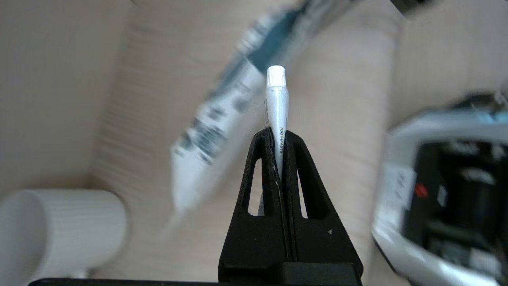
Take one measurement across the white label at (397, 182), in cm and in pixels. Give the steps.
True span: about 9.9 cm
Edge pixels: (395, 201), (400, 165)
Span in the image = sqrt((400 - 395)^2 + (201 - 165)^2) = 36 px
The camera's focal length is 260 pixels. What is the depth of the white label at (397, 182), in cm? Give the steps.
Distance from the camera = focal length * true span / span in the image = 260 * 9.9 / 36 = 71.5 cm
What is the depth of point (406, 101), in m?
0.895
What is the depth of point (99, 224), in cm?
27.8
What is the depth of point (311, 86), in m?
0.281
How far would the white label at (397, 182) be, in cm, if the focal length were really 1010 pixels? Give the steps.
Distance from the camera = focal length * true span / span in the image = 1010 * 9.9 / 36 = 277.8 cm
